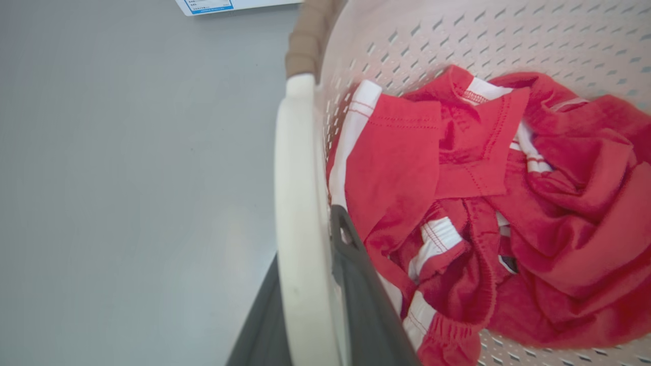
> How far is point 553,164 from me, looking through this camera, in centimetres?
In this image, the depth of point 553,164 is roughly 17.1 centimetres.
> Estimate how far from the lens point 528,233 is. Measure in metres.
From the viewpoint of this photo, point 528,233 is 0.172 metres away.
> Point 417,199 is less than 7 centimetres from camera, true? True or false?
False.
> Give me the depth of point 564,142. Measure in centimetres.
In camera coordinates, point 564,142 has a depth of 16.5 centimetres.
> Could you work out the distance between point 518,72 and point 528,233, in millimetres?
The real-world distance between point 518,72 and point 528,233 is approximately 115 millimetres.
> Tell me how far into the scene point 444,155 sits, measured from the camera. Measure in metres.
The camera is separated from point 444,155 by 0.177 metres.
